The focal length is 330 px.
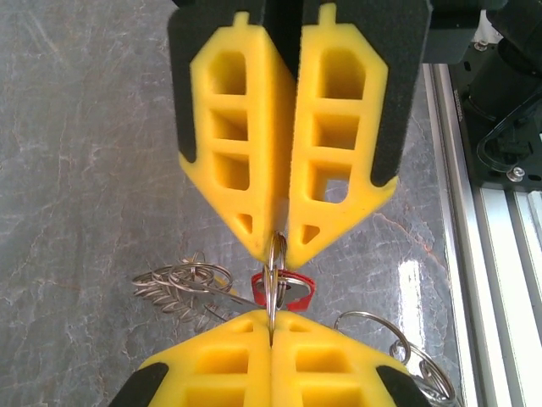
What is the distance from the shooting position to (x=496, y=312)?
252 mm

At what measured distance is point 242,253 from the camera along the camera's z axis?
276mm

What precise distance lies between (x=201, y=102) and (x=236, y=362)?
0.207ft

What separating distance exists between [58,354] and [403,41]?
28.6cm

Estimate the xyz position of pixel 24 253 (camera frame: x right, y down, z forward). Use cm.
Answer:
(-20.3, 4.2, 27.7)

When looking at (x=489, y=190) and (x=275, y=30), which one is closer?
(x=275, y=30)

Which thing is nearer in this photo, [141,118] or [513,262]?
[513,262]

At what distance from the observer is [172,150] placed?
32.8 cm

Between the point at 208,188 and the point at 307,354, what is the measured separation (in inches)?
1.94

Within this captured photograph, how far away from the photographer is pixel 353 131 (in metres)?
0.081

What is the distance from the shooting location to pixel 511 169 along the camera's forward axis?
29.9 centimetres

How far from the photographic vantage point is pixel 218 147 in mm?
88

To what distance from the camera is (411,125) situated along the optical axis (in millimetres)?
338

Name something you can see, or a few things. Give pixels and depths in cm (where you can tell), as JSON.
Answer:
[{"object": "aluminium rail", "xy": [483, 255], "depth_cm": 27.4}, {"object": "small silver split ring", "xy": [273, 271]}]

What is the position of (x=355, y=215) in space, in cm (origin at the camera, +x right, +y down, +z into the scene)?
(2.1, 0.3, 8.0)

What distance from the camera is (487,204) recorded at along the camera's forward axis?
0.296 m

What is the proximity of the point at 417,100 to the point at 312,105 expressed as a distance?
33.1cm

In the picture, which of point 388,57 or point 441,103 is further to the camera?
point 441,103
